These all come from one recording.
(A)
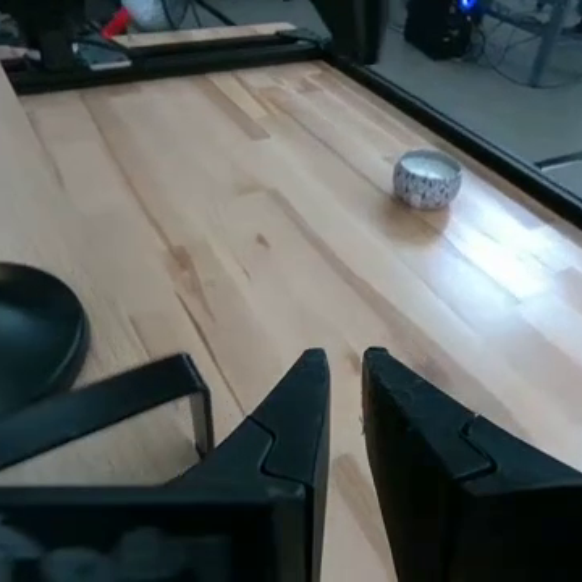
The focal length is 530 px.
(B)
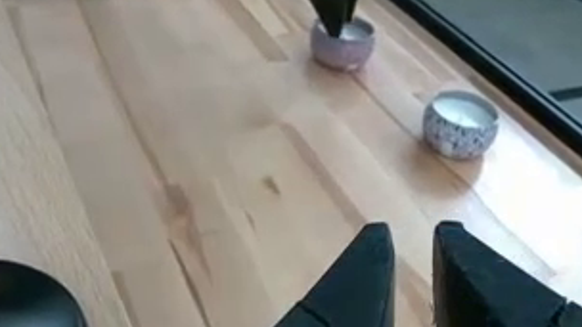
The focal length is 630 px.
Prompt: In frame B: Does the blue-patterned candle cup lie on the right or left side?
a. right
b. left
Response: a

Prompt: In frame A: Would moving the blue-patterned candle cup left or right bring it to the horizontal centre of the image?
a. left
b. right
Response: a

